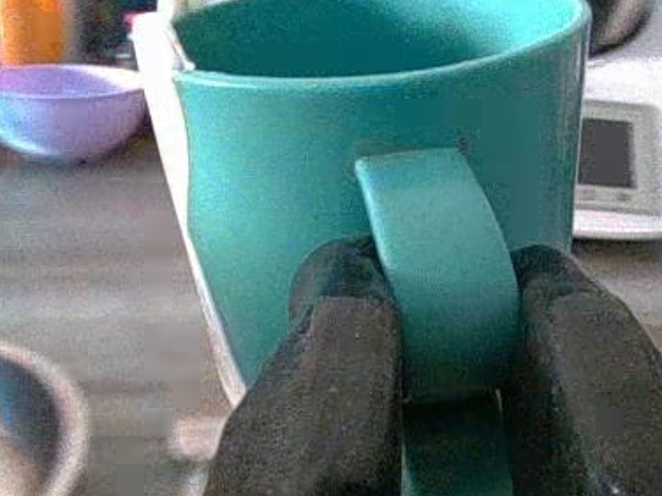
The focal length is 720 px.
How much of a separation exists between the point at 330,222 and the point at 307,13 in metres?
0.084

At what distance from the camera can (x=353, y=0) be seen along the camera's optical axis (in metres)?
0.169

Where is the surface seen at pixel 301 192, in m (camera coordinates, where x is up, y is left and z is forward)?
(0.008, 0.004, 0.103)

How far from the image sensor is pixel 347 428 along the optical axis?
6.2 cm

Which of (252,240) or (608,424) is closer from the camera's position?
(608,424)

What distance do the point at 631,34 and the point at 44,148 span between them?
1.504ft

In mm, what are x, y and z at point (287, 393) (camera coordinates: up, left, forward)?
(-13, 4, 66)

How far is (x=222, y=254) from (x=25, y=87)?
585 millimetres

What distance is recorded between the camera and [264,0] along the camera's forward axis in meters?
0.165

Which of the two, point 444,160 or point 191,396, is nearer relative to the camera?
point 444,160

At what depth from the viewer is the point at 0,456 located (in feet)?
0.830

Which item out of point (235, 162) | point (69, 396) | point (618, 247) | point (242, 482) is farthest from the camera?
point (618, 247)

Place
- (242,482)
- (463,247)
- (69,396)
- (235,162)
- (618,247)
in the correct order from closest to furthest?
(242,482)
(463,247)
(235,162)
(69,396)
(618,247)

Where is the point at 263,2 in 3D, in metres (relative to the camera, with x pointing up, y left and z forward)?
(0.057, 0.015, 0.165)

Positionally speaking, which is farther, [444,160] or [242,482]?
[444,160]

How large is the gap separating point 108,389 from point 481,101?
255 mm

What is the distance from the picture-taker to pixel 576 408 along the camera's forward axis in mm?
63

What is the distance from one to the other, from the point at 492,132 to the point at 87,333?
297mm

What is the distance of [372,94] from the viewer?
0.306 ft

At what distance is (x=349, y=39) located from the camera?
0.172 m

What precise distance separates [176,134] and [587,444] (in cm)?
7.9

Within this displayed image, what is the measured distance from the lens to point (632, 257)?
1.604 ft

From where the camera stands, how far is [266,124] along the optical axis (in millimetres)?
98
